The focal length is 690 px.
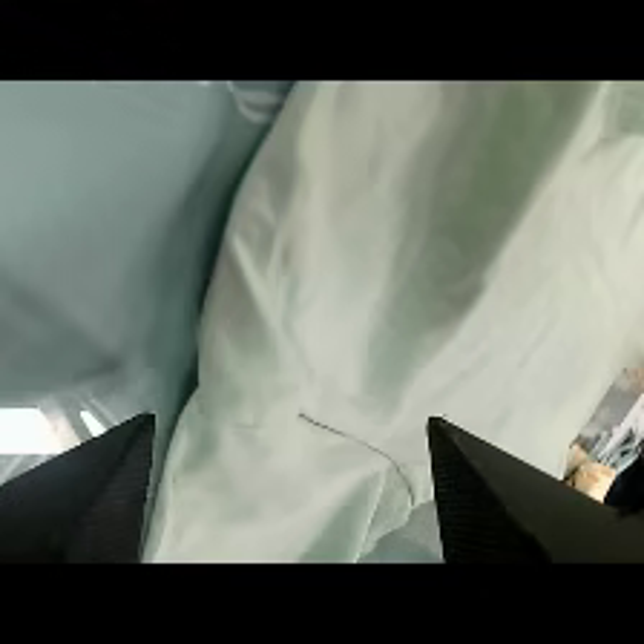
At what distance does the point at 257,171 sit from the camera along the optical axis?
174mm

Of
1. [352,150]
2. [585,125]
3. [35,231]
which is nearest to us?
[35,231]

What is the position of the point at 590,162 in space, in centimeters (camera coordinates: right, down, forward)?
(13.9, -8.2, 33.1)

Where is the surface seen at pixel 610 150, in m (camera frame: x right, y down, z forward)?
(0.154, -0.091, 0.343)

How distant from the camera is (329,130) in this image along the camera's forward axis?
0.606 ft

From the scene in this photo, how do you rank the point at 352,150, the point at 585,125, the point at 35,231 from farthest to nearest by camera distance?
1. the point at 585,125
2. the point at 352,150
3. the point at 35,231

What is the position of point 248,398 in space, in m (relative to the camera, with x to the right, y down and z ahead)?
(-0.016, 0.020, 0.217)

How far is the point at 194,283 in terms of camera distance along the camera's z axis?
18.1 centimetres

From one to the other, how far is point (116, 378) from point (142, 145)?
0.062m

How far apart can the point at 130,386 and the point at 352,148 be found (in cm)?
9.1

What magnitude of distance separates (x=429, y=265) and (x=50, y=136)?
0.556ft

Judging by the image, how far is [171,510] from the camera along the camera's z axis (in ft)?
0.743

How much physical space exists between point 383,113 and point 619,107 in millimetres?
182

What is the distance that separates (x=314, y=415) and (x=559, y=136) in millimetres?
150

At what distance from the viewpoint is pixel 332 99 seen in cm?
17.9

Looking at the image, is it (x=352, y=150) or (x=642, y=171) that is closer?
(x=352, y=150)

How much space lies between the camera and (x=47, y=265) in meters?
0.145

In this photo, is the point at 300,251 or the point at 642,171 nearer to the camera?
the point at 300,251

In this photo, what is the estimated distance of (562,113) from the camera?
27.9cm

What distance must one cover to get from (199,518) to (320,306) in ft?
0.282

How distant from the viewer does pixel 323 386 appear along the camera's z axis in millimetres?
258

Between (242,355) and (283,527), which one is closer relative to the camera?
(242,355)

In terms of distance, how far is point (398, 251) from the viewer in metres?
0.251
